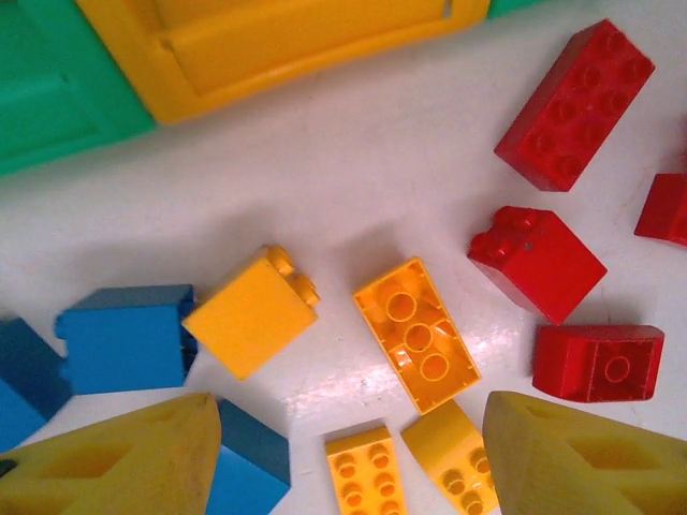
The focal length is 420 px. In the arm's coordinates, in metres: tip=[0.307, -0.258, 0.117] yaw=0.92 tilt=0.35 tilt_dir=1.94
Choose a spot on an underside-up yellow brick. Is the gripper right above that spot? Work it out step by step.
Underside-up yellow brick: pixel (418, 336)
Where the gripper would land: (316, 325)
Gap right in the picture ≈ 0.044 m
Gap up in the picture ≈ -0.012 m
Picture right, in the arm's axes = (cos(yaw), sin(yaw)) = (cos(0.92), sin(0.92)) = (0.606, 0.796)
Picture up, in the arm's axes = (-sin(yaw), cos(yaw)) = (-0.796, 0.606)
Move = gap right × picture right + gap up × picture up = 0.044 × (0.606, 0.796) + (-0.012) × (-0.796, 0.606) = (0.036, 0.028) m
Target = tip + move = (0.307, -0.258) + (0.036, 0.028) = (0.343, -0.230) m
Length of the move = √(0.036² + 0.028²) = 0.046 m
Lined up (within 0.02 m)? 0.046 ≥ 0.02, so no
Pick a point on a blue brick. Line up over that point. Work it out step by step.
Blue brick: pixel (252, 462)
Where the gripper would land: (316, 325)
Gap right in the picture ≈ -0.027 m
Gap up in the picture ≈ -0.056 m
Picture right, in the arm's axes = (cos(yaw), sin(yaw)) = (cos(0.92), sin(0.92)) = (0.606, 0.796)
Picture up, in the arm's axes = (-sin(yaw), cos(yaw)) = (-0.796, 0.606)
Move = gap right × picture right + gap up × picture up = -0.027 × (0.606, 0.796) + (-0.056) × (-0.796, 0.606) = (0.028, -0.055) m
Target = tip + move = (0.307, -0.258) + (0.028, -0.055) = (0.335, -0.313) m
Length of the move = √(0.028² + (-0.055)²) = 0.062 m
Lined up to begin with (within 0.02 m)? 0.062 ≥ 0.02, so no
